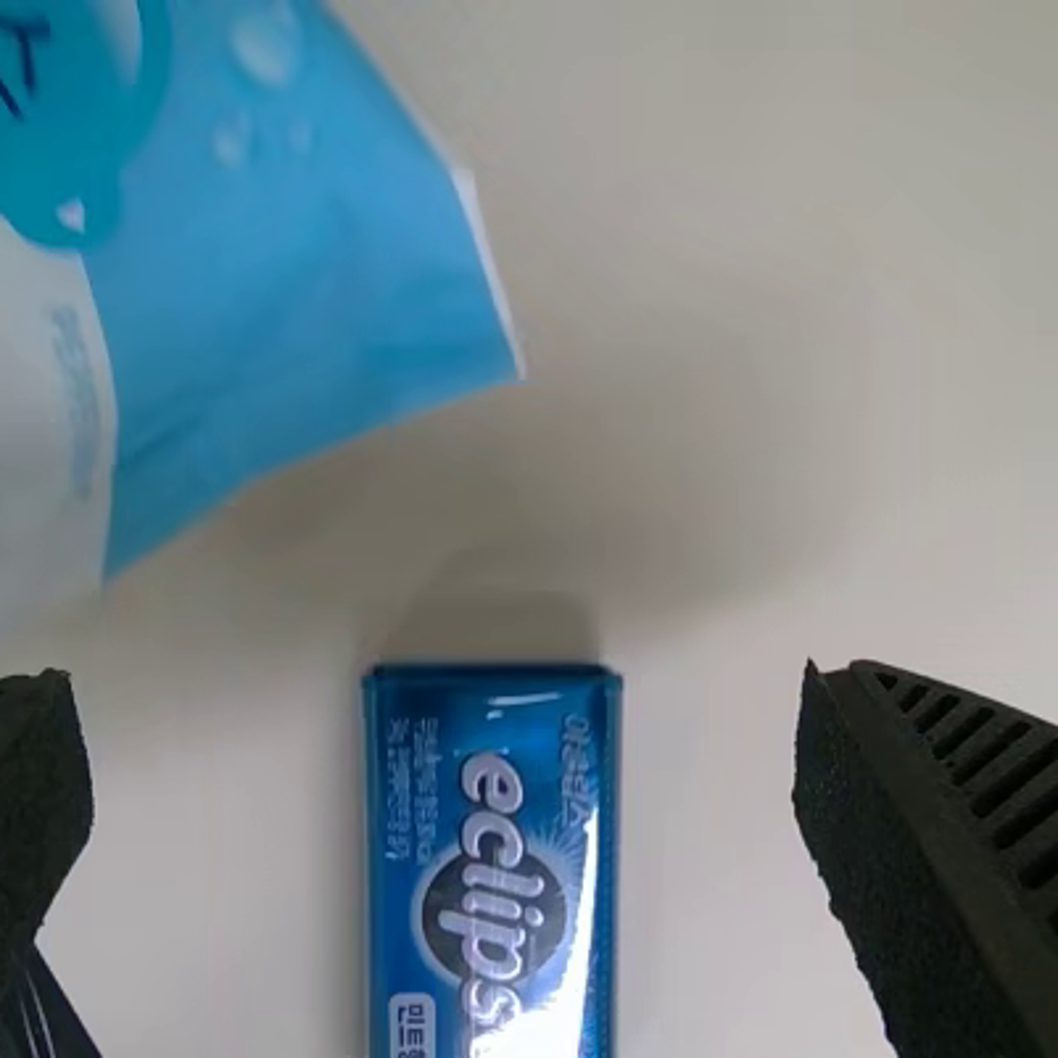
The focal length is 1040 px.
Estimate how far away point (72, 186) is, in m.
0.115
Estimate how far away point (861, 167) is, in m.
0.173
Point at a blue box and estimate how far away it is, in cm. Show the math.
Position in the image: (494, 763)
Opposite edges: (370, 920), (613, 920)
Apparent size = 613 - 370 = 243 px
Real size: about 3.8 cm
Depth = focal length * real size / apparent size = 1040 * 3.8 / 243 = 16.3 cm
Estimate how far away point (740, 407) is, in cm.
17.6
